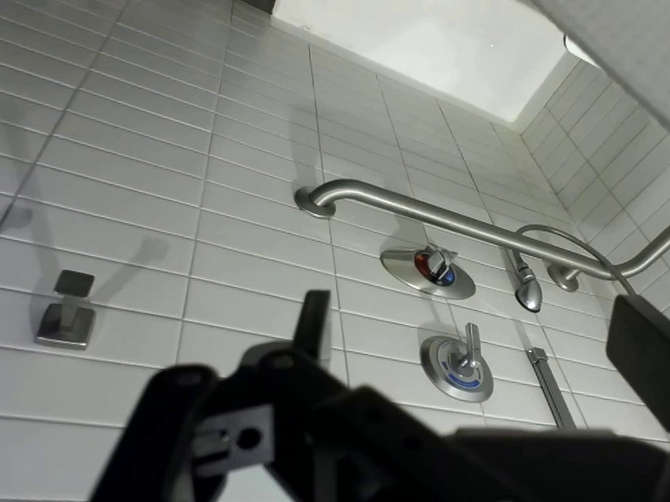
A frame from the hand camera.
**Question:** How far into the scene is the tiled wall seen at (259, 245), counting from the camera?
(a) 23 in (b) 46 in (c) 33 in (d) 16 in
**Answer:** c

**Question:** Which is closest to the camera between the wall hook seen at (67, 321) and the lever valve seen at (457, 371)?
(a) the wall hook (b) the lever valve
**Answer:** a

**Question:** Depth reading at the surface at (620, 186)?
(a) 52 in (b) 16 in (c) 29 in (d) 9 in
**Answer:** a

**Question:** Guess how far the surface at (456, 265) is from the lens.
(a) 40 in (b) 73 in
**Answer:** a

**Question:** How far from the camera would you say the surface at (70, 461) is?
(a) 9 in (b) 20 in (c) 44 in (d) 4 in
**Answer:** b

